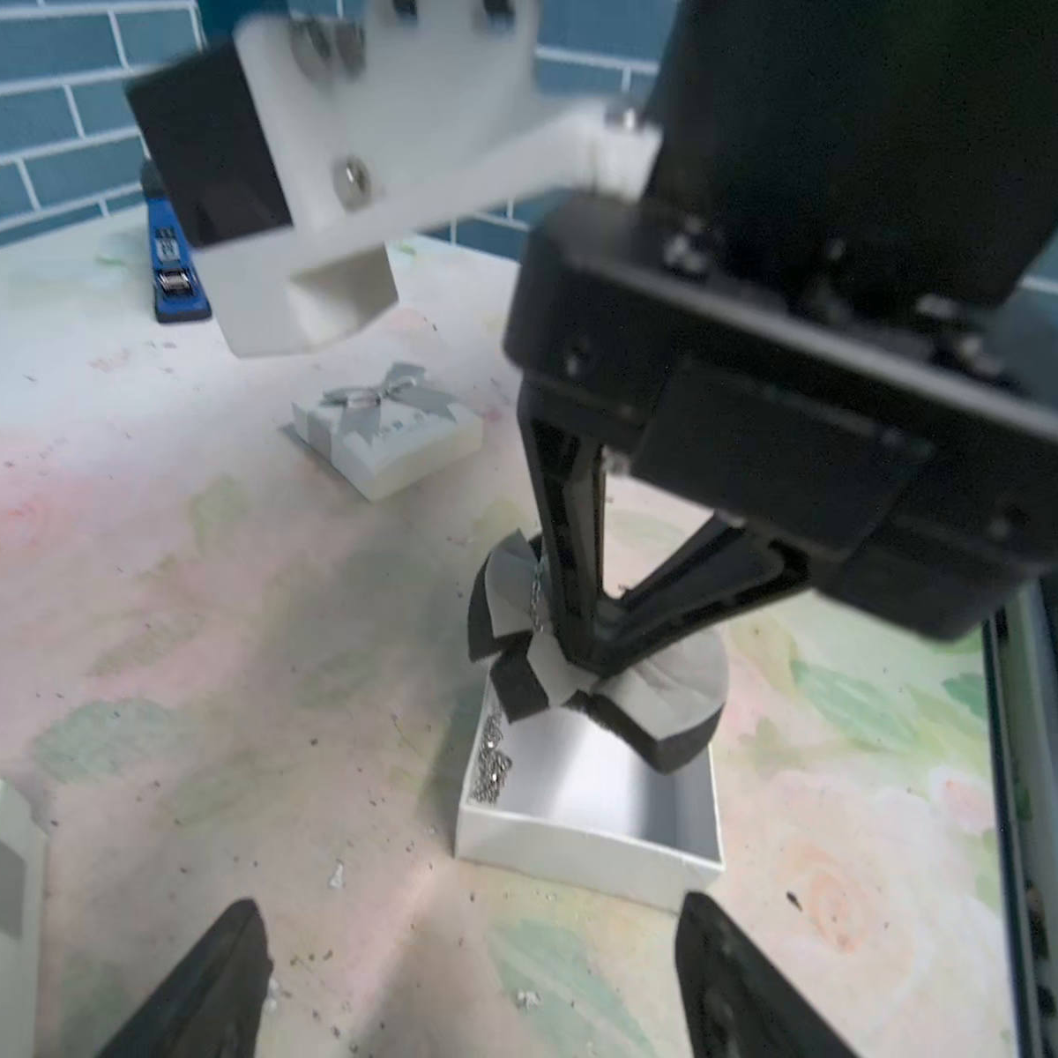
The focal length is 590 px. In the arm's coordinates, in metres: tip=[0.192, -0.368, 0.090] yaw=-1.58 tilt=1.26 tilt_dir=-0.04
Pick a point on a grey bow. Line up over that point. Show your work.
Grey bow: pixel (361, 399)
Going straight down, the gripper lands at: (447, 1015)
Offset right in the picture ≈ -0.049 m
Offset up in the picture ≈ 0.232 m
Picture right, in the arm's axes = (cos(yaw), sin(yaw)) = (cos(-1.58), sin(-1.58)) = (-0.009, -1.000)
Picture up, in the arm's axes = (-sin(yaw), cos(yaw)) = (1.000, -0.009)
Move = offset right × picture right + offset up × picture up = -0.049 × (-0.009, -1.000) + 0.232 × (1.000, -0.009) = (0.232, 0.047) m
Target = tip + move = (0.192, -0.368) + (0.232, 0.047) = (0.424, -0.321) m
Length of the move = √(0.232² + 0.047²) = 0.237 m
Lined up to begin with (within 0.02 m)? 0.237 ≥ 0.02, so no
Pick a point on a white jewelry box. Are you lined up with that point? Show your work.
White jewelry box: pixel (585, 856)
Going straight down, the gripper lands at: (447, 1015)
Offset right in the picture ≈ 0.037 m
Offset up in the picture ≈ 0.031 m
Picture right, in the arm's axes = (cos(yaw), sin(yaw)) = (cos(-1.58), sin(-1.58)) = (-0.009, -1.000)
Picture up, in the arm's axes = (-sin(yaw), cos(yaw)) = (1.000, -0.009)
Move = offset right × picture right + offset up × picture up = 0.037 × (-0.009, -1.000) + 0.031 × (1.000, -0.009) = (0.031, -0.037) m
Target = tip + move = (0.192, -0.368) + (0.031, -0.037) = (0.223, -0.405) m
Length of the move = √(0.031² + (-0.037)²) = 0.048 m
Lined up (within 0.02 m)? 0.048 ≥ 0.02, so no
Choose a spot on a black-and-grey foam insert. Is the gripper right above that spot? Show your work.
Black-and-grey foam insert: pixel (675, 681)
Going straight down, the gripper lands at: (447, 1015)
Offset right in the picture ≈ 0.051 m
Offset up in the picture ≈ 0.050 m
Picture right, in the arm's axes = (cos(yaw), sin(yaw)) = (cos(-1.58), sin(-1.58)) = (-0.009, -1.000)
Picture up, in the arm's axes = (-sin(yaw), cos(yaw)) = (1.000, -0.009)
Move = offset right × picture right + offset up × picture up = 0.051 × (-0.009, -1.000) + 0.050 × (1.000, -0.009) = (0.050, -0.051) m
Target = tip + move = (0.192, -0.368) + (0.050, -0.051) = (0.242, -0.419) m
Length of the move = √(0.050² + (-0.051)²) = 0.071 m
Lined up (within 0.02 m)? 0.071 ≥ 0.02, so no
